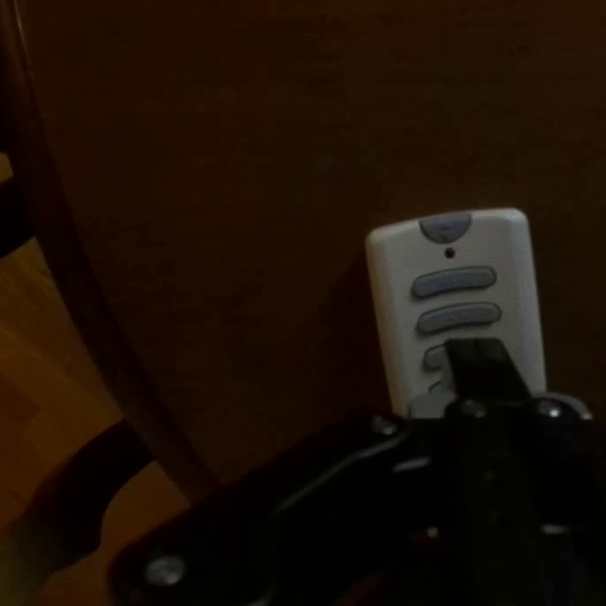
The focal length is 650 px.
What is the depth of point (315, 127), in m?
0.210
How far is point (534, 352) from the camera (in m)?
0.201
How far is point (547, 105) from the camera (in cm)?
20.6
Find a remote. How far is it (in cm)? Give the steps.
Position in the image: (456, 299)
Edges: (377, 323), (538, 298)
Size in the image = √((538 - 377)² + (323 - 298)²) = 163 px
Real size ≈ 5.0 cm
Depth = focal length × real size / size in the image = 650 × 5.0 / 163 = 19.9 cm
